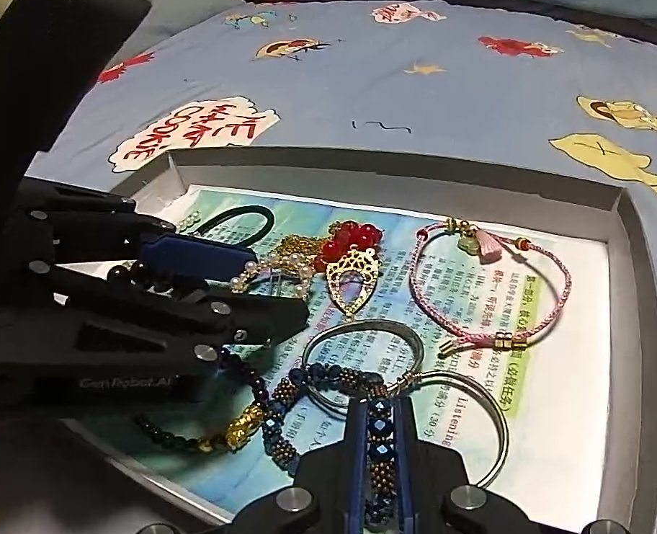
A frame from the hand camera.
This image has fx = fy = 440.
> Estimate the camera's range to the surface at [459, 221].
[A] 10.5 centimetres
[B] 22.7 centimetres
B
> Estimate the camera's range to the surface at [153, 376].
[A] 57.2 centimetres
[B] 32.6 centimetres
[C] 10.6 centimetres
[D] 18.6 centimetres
C
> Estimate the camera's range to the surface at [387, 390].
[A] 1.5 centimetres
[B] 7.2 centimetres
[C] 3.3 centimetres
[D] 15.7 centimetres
D
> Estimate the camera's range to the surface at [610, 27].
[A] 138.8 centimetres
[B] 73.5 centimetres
B
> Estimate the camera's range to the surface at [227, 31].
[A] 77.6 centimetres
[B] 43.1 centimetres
A
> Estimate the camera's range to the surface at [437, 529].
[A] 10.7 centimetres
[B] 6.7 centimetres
B
